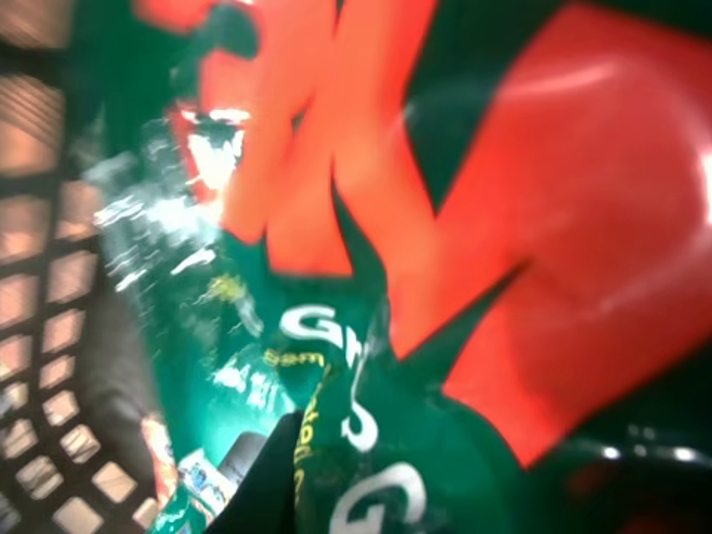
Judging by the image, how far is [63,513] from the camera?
230mm

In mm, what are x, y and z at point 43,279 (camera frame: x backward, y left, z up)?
(-189, 128, -5)

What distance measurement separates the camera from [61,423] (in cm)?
23.7

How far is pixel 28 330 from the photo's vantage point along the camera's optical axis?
198 millimetres

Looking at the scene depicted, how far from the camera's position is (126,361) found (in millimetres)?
237

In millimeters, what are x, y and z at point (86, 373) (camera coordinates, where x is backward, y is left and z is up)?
(-238, 138, -55)

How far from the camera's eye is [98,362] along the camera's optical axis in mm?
237

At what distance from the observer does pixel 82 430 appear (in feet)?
0.804

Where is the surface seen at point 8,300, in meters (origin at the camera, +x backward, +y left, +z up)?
(-0.180, 0.136, -0.013)

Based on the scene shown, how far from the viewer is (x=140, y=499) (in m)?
0.254

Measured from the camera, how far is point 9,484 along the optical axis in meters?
0.219

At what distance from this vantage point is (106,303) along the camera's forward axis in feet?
0.719
